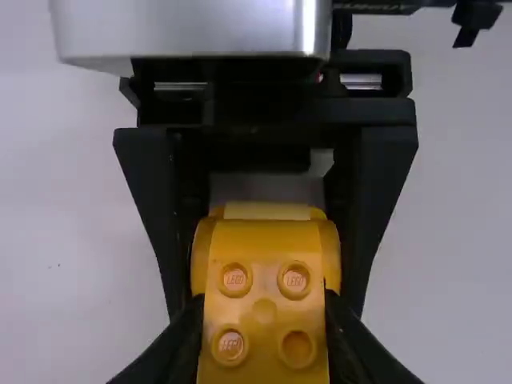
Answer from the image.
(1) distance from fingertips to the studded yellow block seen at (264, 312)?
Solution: 1.4 cm
